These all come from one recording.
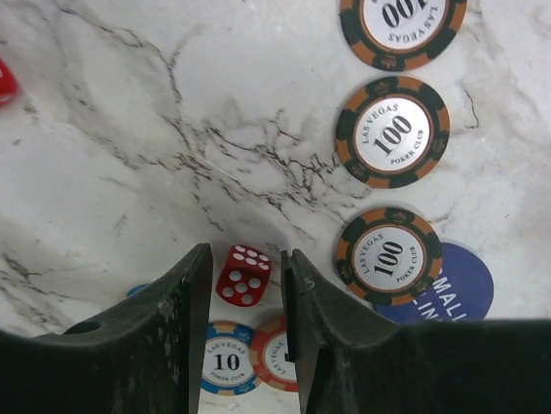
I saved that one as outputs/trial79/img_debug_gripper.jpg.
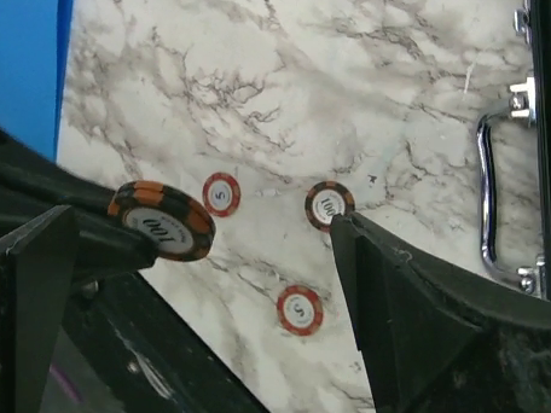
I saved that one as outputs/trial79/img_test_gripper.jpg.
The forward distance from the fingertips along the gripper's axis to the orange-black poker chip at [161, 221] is 10 mm.
